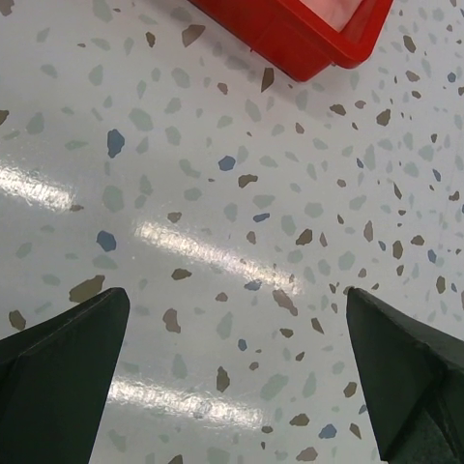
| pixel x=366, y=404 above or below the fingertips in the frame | below |
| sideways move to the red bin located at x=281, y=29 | 2.9 centimetres right |
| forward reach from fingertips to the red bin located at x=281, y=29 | 23.3 centimetres |
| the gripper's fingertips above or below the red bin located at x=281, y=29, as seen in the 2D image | below |
